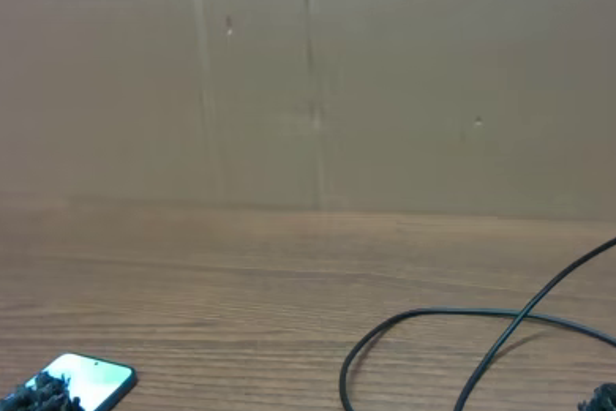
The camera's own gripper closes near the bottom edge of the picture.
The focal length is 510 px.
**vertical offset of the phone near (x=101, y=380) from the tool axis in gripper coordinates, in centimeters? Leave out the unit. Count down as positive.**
19.0

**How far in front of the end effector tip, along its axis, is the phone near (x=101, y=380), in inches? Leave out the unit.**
8.6

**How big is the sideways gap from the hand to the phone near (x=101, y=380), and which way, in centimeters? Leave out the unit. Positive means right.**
-17.7

